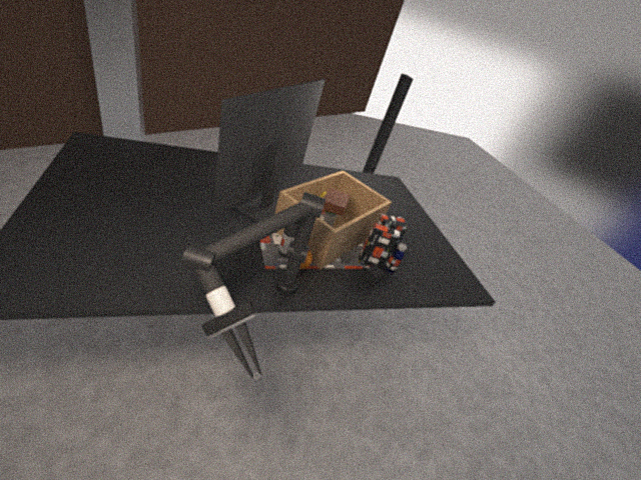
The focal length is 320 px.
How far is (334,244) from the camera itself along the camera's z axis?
1.086 meters

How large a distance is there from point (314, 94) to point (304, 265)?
683mm

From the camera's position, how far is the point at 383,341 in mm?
2039

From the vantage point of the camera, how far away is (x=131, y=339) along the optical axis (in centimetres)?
162.0

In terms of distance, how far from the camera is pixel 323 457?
145.2cm

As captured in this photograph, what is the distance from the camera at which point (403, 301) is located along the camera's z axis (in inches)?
44.33

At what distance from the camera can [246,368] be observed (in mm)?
662

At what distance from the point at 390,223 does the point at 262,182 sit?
0.501m

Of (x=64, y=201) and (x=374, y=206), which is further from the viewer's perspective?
(x=374, y=206)

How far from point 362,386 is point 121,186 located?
4.934 ft

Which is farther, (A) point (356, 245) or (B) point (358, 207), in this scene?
(B) point (358, 207)

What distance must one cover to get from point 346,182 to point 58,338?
153.9 cm

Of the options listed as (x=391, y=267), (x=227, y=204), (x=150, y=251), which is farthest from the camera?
(x=391, y=267)

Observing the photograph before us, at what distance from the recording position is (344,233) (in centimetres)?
109.6

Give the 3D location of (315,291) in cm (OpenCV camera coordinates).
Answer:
(-1.5, 16.8, 105.0)

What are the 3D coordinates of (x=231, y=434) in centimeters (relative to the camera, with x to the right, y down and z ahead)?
(-39.2, 86.1, 142.3)

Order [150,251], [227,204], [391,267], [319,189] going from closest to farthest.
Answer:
1. [150,251]
2. [227,204]
3. [391,267]
4. [319,189]

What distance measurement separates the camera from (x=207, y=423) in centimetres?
143.0

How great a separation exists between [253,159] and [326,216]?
36.2 centimetres

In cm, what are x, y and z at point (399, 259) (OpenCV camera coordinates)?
(28.8, 7.2, 118.0)

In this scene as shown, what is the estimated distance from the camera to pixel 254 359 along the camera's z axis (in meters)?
0.661

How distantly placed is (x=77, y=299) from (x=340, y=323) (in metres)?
1.496
